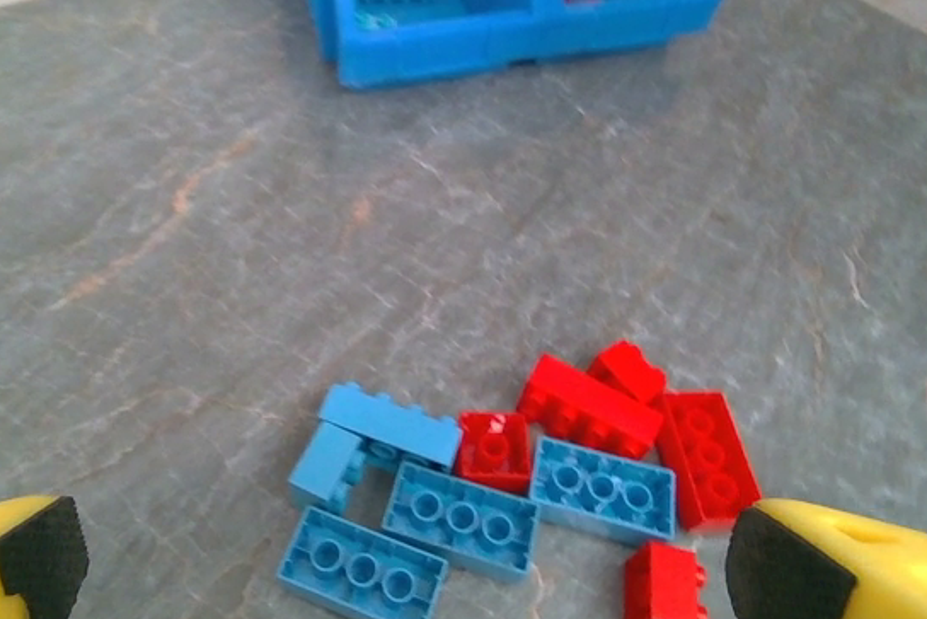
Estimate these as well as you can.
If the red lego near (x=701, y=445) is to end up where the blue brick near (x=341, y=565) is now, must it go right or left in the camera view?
left

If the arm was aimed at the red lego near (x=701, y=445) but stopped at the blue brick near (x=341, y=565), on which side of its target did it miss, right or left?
left

